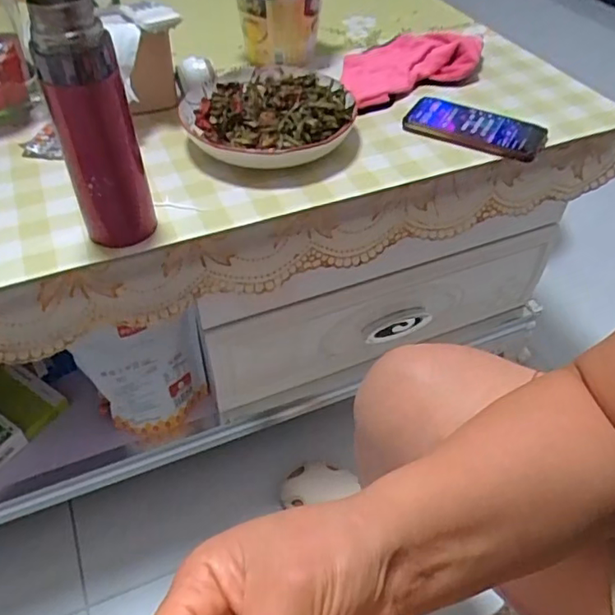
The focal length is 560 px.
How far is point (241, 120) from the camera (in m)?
0.686
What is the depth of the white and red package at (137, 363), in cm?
77.1
